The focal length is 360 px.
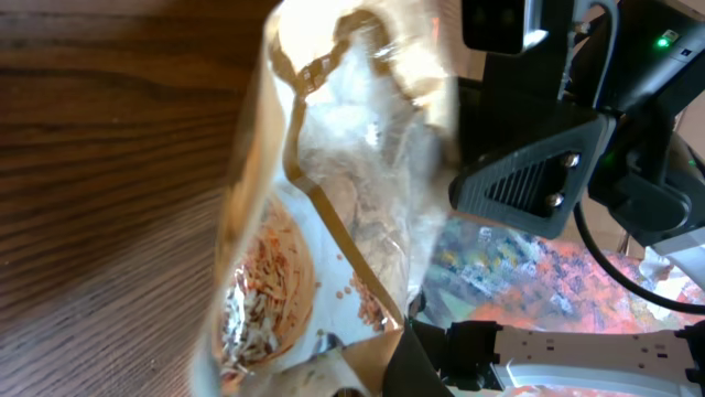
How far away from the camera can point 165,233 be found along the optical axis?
0.140 metres

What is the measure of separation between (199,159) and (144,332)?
0.072 metres

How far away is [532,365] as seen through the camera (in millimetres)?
419

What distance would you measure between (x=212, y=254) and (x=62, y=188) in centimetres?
7.2

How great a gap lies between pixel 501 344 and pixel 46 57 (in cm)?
49.9

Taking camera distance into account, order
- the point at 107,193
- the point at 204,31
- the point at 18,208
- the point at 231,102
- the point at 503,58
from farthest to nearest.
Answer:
the point at 503,58 > the point at 231,102 > the point at 204,31 > the point at 107,193 > the point at 18,208

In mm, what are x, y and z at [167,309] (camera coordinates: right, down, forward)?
(-77, 46, 148)

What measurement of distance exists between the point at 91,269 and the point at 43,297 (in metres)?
0.014

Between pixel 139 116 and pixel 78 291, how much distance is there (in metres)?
0.060

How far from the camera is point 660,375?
35.6 centimetres

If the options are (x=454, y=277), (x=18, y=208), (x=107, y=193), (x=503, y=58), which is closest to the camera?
(x=18, y=208)

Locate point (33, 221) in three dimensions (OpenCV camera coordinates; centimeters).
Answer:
(-8.8, 0.6, 9.8)

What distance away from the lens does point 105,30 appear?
105mm

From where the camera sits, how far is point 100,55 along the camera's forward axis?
0.106m

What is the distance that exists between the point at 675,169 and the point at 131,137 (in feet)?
1.019

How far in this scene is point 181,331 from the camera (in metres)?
0.157

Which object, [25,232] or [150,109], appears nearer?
[25,232]

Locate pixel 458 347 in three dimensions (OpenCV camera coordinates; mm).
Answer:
(140, 197, 474)

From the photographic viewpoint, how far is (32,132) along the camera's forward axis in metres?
0.094

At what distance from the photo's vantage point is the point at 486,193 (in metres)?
0.159

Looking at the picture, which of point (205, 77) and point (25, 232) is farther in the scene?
point (205, 77)

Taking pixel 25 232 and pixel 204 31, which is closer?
pixel 25 232

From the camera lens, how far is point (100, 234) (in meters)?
0.116
